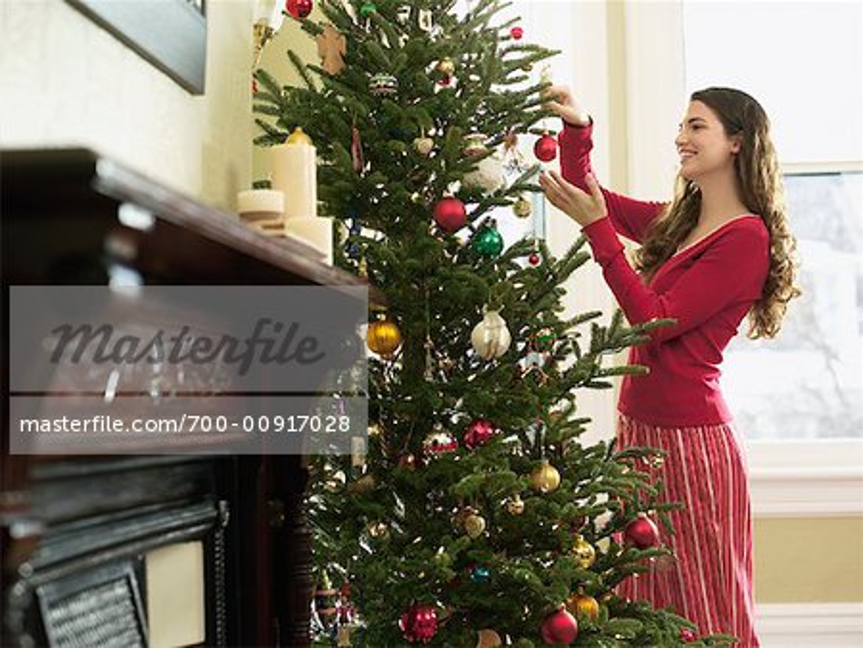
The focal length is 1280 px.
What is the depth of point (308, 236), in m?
1.709
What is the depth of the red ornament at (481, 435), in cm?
232.0
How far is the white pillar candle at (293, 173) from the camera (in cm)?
176.2
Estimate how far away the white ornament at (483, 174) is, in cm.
238.5
